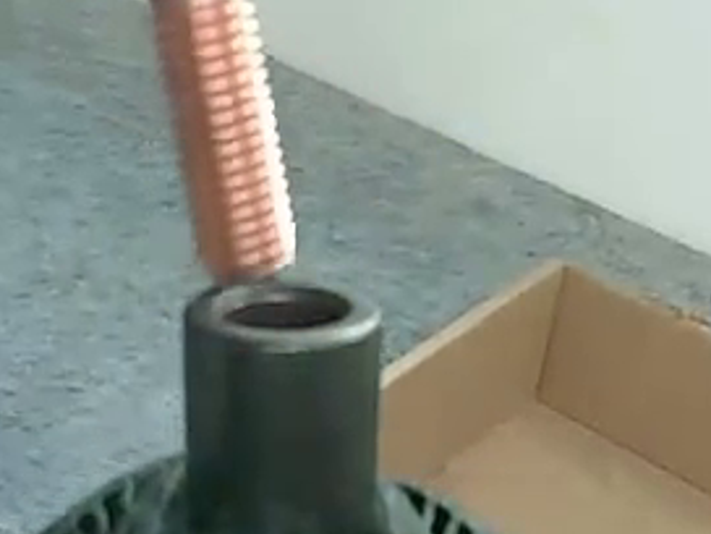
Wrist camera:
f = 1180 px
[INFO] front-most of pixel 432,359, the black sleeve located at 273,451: black sleeve located at 273,451
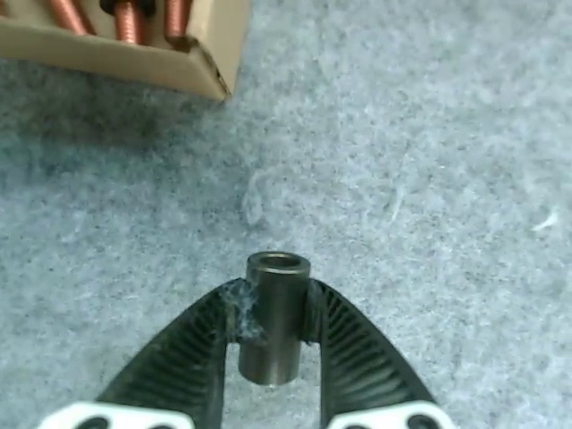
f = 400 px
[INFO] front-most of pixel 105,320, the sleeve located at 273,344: sleeve located at 273,344
